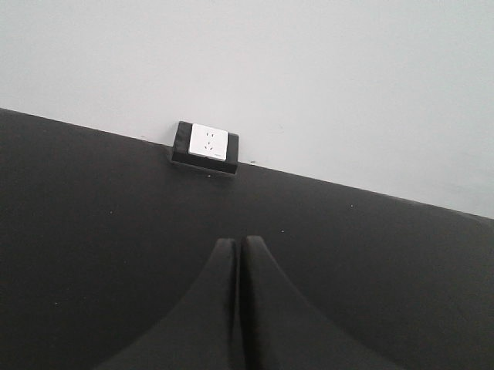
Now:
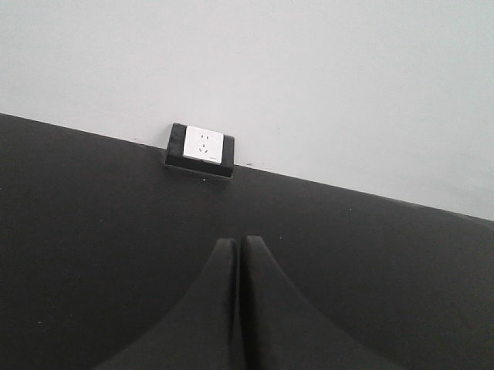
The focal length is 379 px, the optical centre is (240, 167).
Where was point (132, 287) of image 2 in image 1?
[139, 275]
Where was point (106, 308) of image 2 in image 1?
[114, 294]
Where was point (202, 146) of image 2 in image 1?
[207, 143]
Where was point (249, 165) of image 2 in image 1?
[253, 162]
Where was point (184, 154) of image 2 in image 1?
[190, 151]
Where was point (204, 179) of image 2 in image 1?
[209, 176]
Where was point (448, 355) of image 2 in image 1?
[443, 346]
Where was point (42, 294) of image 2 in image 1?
[55, 280]
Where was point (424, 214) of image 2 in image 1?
[425, 212]
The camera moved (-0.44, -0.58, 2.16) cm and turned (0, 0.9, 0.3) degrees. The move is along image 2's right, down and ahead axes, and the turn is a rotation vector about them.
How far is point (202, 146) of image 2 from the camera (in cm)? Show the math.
In image 1: (207, 143)
Lens distortion: small
With the camera's turn undone = (207, 143) rotated by (0, -0.9, -0.3) degrees = (201, 143)
Disparity in y = 143 - 146 = -3 px, too small to triangulate
Estimated depth ≈ 82.9 cm
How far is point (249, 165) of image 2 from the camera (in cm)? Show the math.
In image 1: (253, 162)
Lens distortion: small
With the camera's turn undone = (253, 162) rotated by (0, -0.9, -0.3) degrees = (247, 162)
Disparity in y = 162 - 165 = -3 px, too small to triangulate
Estimated depth ≈ 93.2 cm
